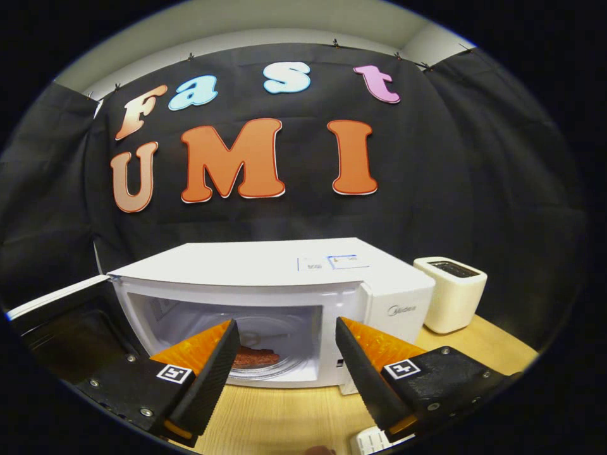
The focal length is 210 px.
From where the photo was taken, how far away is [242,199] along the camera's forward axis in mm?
630

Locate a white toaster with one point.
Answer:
(451,293)

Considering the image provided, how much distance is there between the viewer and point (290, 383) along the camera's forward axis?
22.3cm

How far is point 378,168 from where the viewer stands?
2.130 feet

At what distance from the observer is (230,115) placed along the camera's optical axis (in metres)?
0.590

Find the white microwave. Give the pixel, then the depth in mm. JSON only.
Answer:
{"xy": [268, 266], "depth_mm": 265}

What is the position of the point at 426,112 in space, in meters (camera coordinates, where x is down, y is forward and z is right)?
(-0.581, 0.638, 0.570)

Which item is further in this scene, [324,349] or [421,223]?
[421,223]

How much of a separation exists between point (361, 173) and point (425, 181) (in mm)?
274

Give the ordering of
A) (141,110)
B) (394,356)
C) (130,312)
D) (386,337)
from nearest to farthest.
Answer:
(394,356) < (386,337) < (130,312) < (141,110)

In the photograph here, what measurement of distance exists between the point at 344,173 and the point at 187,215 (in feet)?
1.857

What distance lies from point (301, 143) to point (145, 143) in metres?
0.634

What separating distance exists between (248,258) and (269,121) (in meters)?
0.560

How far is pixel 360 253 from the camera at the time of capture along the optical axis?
0.318m

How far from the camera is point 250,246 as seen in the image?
0.399 meters

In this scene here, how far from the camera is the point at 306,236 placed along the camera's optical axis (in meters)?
0.655

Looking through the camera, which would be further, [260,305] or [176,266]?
[176,266]

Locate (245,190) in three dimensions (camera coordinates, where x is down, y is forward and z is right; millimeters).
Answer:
(-137, 624, -188)

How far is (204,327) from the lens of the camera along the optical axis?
36.3 centimetres
